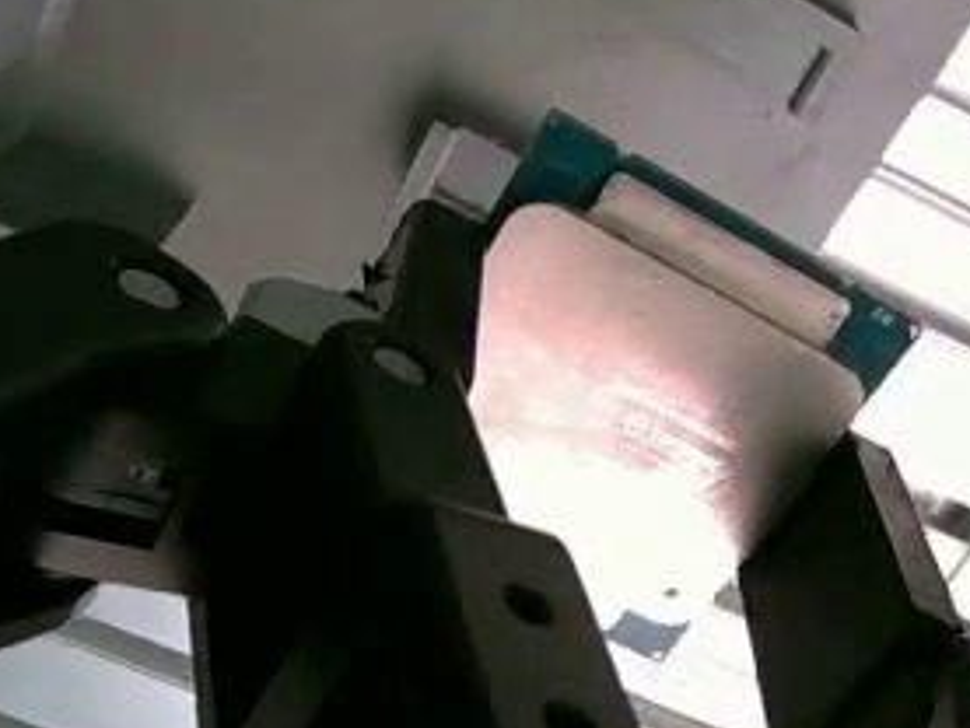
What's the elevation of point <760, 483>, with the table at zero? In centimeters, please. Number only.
12.5

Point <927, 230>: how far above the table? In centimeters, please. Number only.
0.0

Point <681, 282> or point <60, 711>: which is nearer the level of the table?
point <60, 711>

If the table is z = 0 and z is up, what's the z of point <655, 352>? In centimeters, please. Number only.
12.5

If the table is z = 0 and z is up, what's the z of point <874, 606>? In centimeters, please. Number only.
14.5

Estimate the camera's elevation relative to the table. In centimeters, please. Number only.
25.0

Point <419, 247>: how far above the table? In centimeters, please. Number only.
12.6

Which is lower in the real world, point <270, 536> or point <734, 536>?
point <734, 536>

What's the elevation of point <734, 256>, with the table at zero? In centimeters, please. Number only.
12.2

